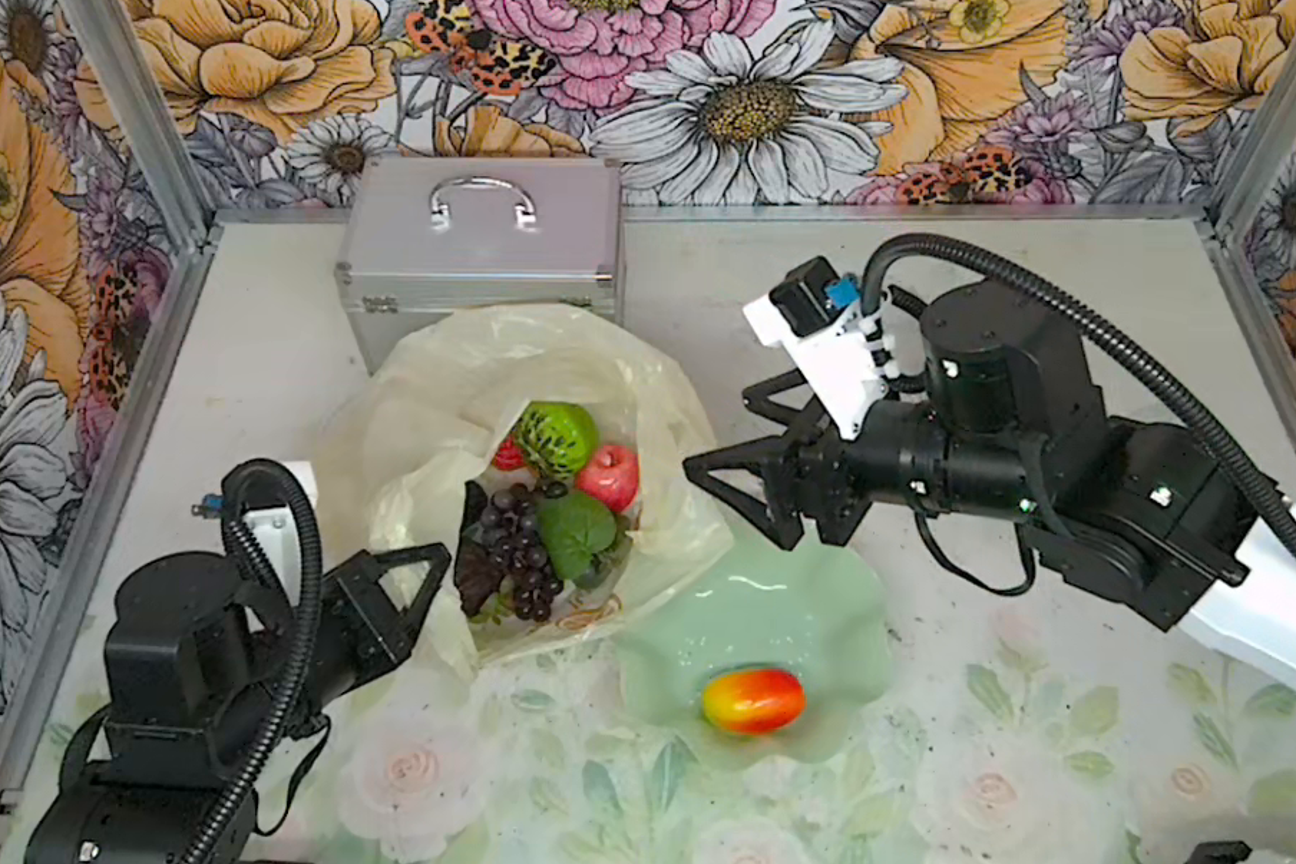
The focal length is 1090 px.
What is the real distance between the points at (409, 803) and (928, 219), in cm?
85.0
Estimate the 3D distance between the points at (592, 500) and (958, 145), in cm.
60.4
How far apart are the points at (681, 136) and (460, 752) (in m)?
0.67
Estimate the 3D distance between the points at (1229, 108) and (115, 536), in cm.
121.2
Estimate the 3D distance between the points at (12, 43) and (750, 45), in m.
0.68
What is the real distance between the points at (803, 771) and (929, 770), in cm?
10.0
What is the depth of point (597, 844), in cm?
81.6
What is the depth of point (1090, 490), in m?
0.51
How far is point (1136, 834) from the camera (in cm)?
82.0
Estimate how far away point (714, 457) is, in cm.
61.5
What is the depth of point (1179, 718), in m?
0.88
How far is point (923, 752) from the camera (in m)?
0.86
